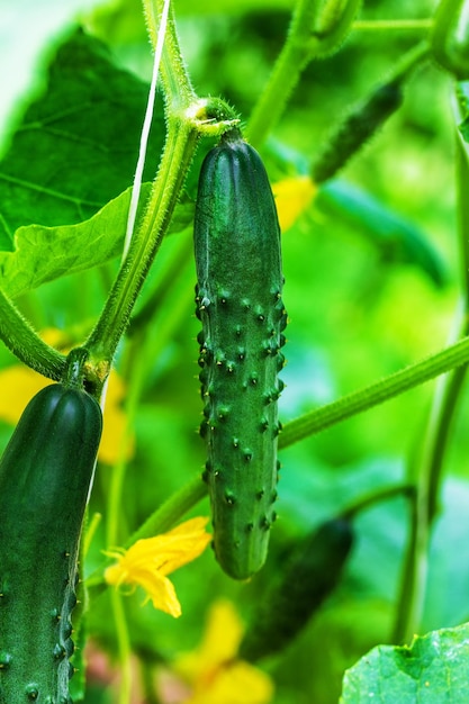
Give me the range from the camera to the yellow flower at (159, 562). 18.5 in
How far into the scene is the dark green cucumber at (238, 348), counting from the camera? 17.8 in
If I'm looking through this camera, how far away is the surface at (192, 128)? 17.3 in
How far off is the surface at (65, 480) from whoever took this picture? 16.5 in
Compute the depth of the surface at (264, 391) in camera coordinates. 18.1 in
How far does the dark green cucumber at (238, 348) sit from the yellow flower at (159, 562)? 2.8 in
